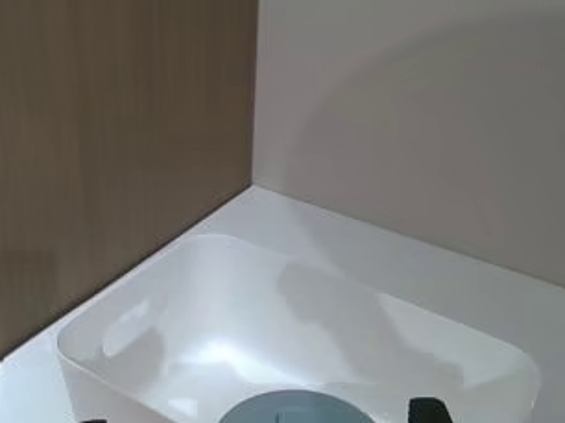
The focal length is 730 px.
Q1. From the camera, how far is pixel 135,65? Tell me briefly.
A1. Pixel 135,65 sits about 0.681 metres away.

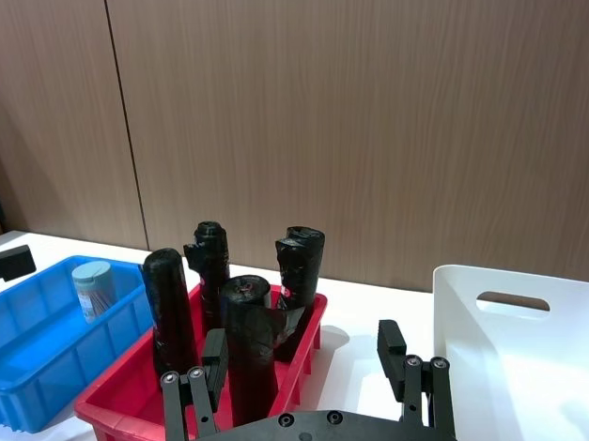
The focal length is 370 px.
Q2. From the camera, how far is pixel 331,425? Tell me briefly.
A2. Pixel 331,425 sits about 0.108 metres away.

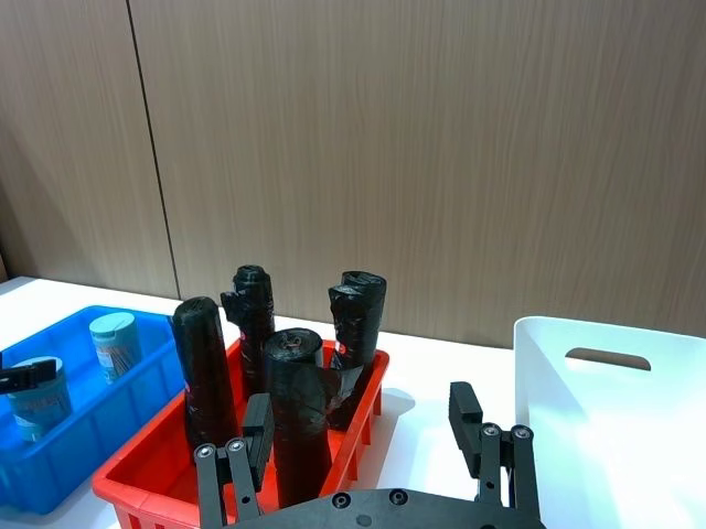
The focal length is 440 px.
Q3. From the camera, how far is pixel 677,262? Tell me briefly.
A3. Pixel 677,262 sits about 0.504 metres away.

